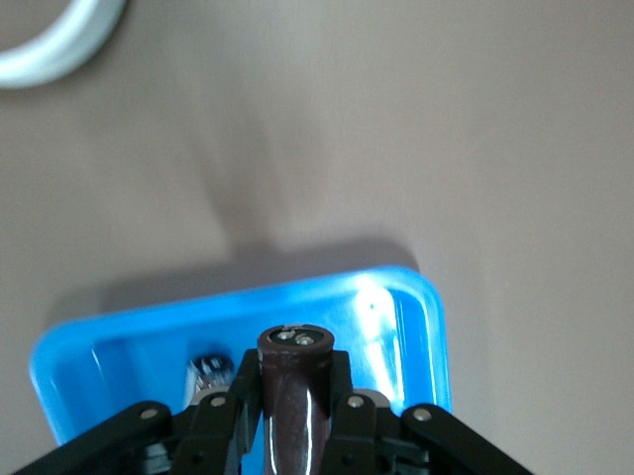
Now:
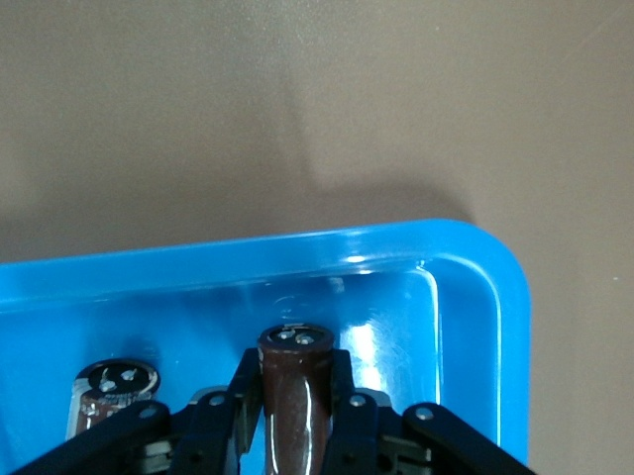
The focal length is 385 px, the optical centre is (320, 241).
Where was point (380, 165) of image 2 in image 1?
[349, 233]
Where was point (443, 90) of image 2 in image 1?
[383, 185]
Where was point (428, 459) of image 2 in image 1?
on the gripper
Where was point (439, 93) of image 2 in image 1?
[381, 187]
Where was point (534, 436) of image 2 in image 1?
[467, 389]
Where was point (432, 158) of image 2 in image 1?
[381, 226]
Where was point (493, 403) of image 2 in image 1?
[428, 371]
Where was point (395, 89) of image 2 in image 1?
[354, 188]
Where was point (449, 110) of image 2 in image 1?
[388, 196]
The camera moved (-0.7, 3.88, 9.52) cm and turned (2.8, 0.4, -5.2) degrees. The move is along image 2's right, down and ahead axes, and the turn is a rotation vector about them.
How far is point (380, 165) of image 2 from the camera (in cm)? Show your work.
Match in image 1: (349, 233)
Lens distortion: small
Corrected for the turn = (349, 233) rotated by (-2.8, -0.4, 5.2) degrees = (346, 254)
Disparity in y = 254 − 165 = 89 px
Pixels from centre = 254 − 241 = 13 px
Depth = (focal length × move down − pixels from centre × move ahead) ÷ disparity = (385 × 3.88 − 13 × 9.52) ÷ 89 = (1493.8 − 123.76) ÷ 89 = 1370.04 ÷ 89 = 15.4 cm
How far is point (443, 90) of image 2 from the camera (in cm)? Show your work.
Match in image 1: (383, 185)
Lens distortion: small
Corrected for the turn = (383, 185) rotated by (-2.8, -0.4, 5.2) degrees = (384, 210)
Disparity in y = 210 − 90 = 120 px
Pixels from centre = 210 − 241 = -31 px
Depth = (focal length × move down − pixels from centre × move ahead) ÷ disparity = (385 × 3.88 − (-31) × 9.52) ÷ 120 = (1493.8 − (-295.12)) ÷ 120 = 1788.92 ÷ 120 = 14.9 cm
